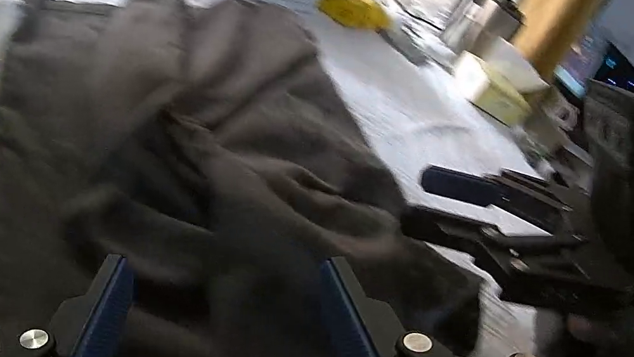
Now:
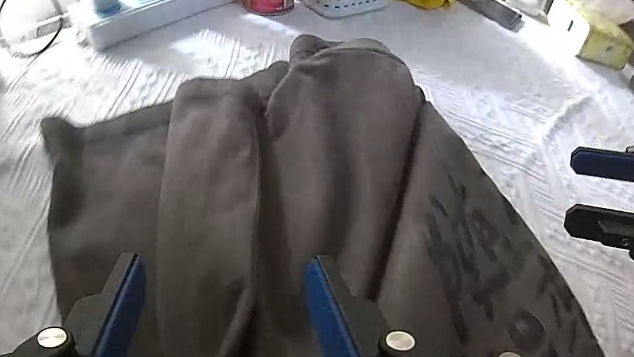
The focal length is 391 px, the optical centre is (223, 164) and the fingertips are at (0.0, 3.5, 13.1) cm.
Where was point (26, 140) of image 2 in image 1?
out of view
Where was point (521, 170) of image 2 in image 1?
[383, 138]
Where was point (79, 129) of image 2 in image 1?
[49, 0]
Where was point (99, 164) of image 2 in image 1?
[55, 22]
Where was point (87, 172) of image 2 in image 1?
[46, 23]
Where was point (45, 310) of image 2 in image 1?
out of view
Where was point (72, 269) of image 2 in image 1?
[18, 65]
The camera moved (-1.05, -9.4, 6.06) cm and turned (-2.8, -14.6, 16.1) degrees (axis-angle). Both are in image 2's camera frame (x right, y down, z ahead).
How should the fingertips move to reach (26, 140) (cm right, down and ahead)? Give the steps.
In image 1: out of view, so can't triangulate
Depth ≈ 25.5 cm
Right of the camera ≈ -14.2 cm
Down from the camera ≈ -1.8 cm
Offset = (right, down, depth) - fingertips = (-14.2, -1.8, 25.5) - (0.0, 3.5, 13.1) = (-14.2, -5.3, 12.4) cm
Between the fingers? no
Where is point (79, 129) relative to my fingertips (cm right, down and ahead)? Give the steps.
In image 1: (49, 0)
Lens distortion: too large to triangulate
Depth ≈ 25.5 cm
Right of the camera ≈ -9.9 cm
Down from the camera ≈ -2.5 cm
Offset = (right, down, depth) - fingertips = (-9.9, -2.5, 25.5) - (0.0, 3.5, 13.1) = (-9.9, -6.0, 12.4) cm
Between the fingers? no
